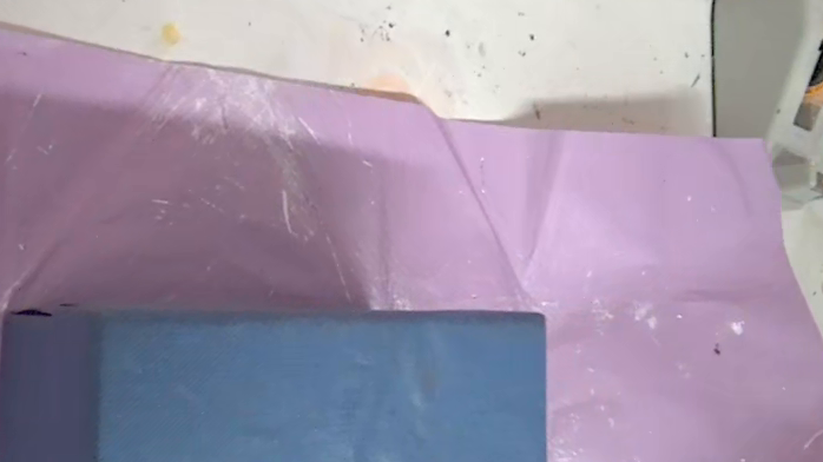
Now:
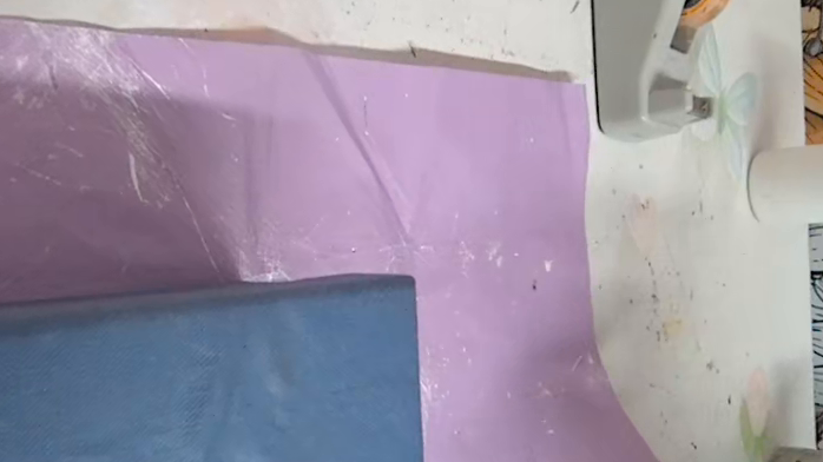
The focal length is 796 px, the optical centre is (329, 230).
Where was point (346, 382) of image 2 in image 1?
[479, 404]
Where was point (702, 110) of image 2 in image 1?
out of view
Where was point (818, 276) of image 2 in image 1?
out of view
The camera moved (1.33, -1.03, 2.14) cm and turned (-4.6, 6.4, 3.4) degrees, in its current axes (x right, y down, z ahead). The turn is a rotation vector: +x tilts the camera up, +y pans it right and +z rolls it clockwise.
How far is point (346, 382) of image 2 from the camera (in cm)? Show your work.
In image 1: (479, 404)
Lens distortion: small, but non-square pixels can throw off triangulation
Depth ≈ 19.0 cm
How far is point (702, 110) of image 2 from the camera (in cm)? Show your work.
In image 1: out of view, so can't triangulate
Depth ≈ 41.5 cm
